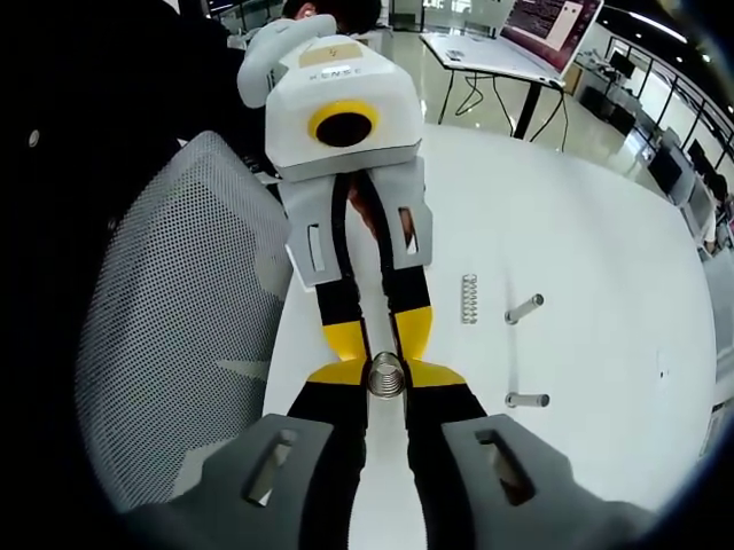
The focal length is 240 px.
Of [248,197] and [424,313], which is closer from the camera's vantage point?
[424,313]

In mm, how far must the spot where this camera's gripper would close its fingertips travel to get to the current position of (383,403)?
98

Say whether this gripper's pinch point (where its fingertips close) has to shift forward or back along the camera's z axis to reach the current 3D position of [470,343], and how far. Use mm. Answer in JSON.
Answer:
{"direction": "forward", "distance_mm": 101}

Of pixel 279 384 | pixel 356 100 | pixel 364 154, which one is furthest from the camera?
pixel 279 384

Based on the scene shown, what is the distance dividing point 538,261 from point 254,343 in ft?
1.202

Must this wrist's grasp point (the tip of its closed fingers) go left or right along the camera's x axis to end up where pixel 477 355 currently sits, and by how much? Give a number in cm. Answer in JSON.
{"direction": "right", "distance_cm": 9.9}

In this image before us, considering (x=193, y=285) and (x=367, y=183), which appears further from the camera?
(x=193, y=285)

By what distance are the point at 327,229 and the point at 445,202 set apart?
245mm

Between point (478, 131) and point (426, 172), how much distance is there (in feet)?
0.643

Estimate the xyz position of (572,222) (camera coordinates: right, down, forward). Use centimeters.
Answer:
(33.1, -7.1, 30.7)

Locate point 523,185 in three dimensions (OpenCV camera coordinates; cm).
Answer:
(25.2, -13.7, 34.6)

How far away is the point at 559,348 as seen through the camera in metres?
0.215

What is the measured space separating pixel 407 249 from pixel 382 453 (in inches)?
7.20

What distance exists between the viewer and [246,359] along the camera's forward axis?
22.1 cm

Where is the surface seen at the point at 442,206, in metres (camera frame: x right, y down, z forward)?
(0.091, -0.080, 0.323)

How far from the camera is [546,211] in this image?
0.319 metres

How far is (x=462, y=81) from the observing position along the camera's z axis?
27.53 inches

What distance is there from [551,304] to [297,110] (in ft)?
1.048

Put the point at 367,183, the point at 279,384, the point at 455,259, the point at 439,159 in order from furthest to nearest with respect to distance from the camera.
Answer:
the point at 439,159, the point at 455,259, the point at 279,384, the point at 367,183

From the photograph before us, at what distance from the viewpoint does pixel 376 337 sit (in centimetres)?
23.3

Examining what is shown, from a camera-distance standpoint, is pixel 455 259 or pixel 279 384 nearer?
pixel 279 384

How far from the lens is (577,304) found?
243 mm

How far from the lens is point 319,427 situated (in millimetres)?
61

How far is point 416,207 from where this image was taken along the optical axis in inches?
5.11

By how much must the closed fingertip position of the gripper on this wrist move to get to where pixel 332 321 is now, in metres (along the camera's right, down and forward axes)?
(-0.028, -0.031, 0.004)

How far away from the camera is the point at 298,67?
0.233 ft

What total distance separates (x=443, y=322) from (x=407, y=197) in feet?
0.511
